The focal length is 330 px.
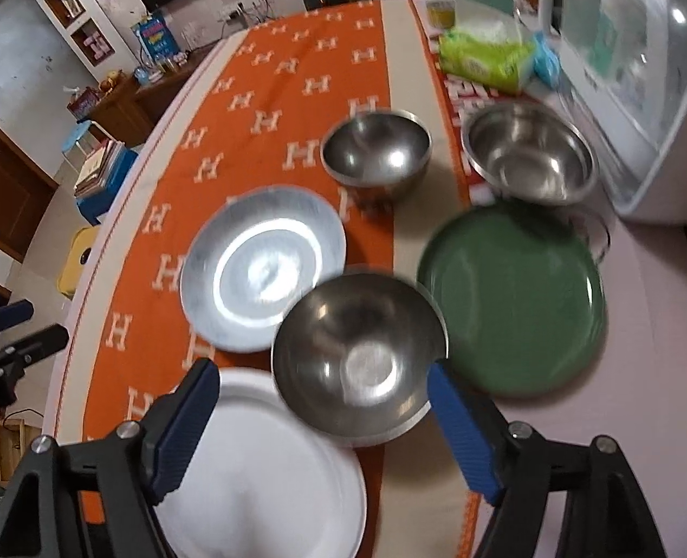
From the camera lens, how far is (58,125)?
224.4cm

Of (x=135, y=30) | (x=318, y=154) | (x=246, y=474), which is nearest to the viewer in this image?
(x=246, y=474)

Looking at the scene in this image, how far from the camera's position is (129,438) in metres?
0.064

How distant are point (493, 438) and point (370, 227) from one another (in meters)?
0.281

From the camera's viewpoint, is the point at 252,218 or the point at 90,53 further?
the point at 90,53

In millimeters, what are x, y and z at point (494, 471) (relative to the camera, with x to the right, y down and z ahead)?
(37, 46, 64)

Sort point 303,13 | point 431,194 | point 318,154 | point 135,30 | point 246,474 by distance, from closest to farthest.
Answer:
point 246,474 → point 431,194 → point 318,154 → point 303,13 → point 135,30

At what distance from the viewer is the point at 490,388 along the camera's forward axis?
23.3 cm

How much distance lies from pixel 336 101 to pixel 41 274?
2.673 meters

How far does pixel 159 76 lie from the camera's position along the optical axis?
1756 mm

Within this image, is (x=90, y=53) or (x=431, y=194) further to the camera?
(x=90, y=53)

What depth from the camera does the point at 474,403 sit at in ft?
0.281

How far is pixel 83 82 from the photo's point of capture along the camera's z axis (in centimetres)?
175.1

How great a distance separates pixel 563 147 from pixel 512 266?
0.170 metres

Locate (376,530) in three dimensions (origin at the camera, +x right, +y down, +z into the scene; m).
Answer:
(0.029, 0.198, 0.206)

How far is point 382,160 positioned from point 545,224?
186mm

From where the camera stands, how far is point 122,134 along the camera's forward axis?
1.868 m

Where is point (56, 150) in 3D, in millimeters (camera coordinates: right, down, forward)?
(-2974, -1343, 2290)

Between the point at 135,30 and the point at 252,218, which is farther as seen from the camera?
the point at 135,30

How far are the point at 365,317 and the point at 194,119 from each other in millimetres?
536

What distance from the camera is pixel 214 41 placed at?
5.710 ft

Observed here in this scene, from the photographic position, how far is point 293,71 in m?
0.535

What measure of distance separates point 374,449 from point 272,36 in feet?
2.923
